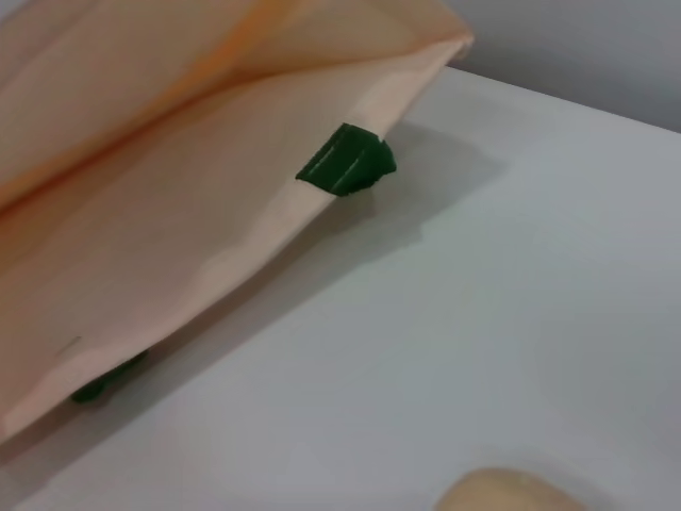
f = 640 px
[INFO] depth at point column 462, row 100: 419 mm
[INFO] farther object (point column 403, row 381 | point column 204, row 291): point column 204, row 291
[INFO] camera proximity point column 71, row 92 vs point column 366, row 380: point column 366, row 380
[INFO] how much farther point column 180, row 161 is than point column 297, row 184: 54 mm
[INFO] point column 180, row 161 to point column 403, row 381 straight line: 213 mm
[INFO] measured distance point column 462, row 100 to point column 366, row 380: 221 mm
